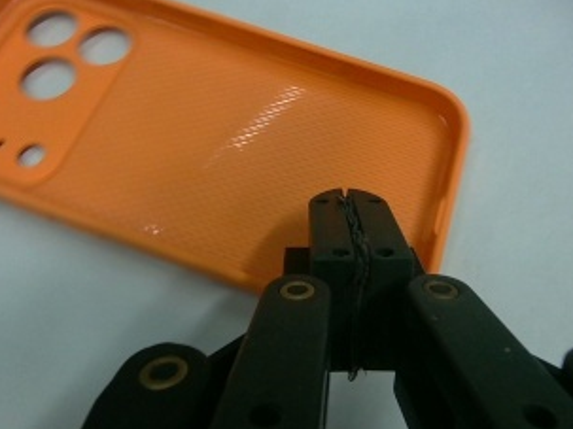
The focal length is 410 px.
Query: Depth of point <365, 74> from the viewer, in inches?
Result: About 5.1 in from the camera.
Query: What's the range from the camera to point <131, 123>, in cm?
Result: Close to 12.6 cm.
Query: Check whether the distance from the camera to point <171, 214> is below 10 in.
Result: yes
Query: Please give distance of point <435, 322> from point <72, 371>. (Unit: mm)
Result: ~88 mm
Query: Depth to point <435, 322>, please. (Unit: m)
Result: It's 0.057 m away.
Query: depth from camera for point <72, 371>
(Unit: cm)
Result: The camera is 10.1 cm from point <72, 371>.
